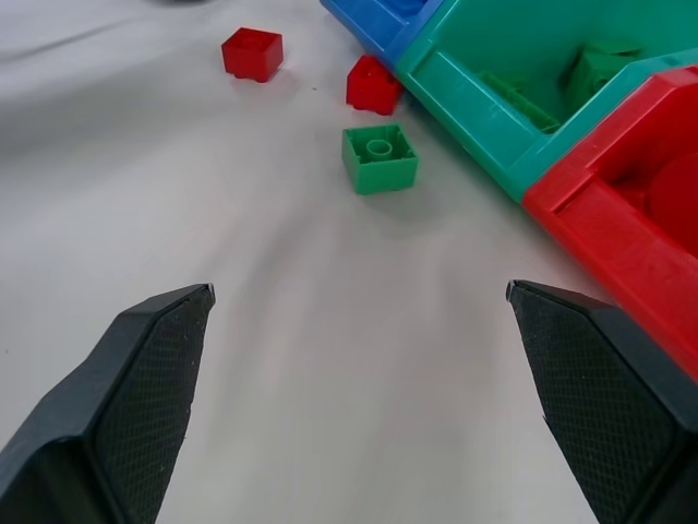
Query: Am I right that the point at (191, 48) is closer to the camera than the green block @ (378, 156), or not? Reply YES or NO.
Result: NO
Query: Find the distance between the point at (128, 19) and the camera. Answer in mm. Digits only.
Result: 344
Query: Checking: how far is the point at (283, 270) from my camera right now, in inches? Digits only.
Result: 7.5
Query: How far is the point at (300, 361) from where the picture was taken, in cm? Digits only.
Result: 16.6
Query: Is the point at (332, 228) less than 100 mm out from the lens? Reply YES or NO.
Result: NO
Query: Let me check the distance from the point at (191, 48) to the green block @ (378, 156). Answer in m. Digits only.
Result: 0.195
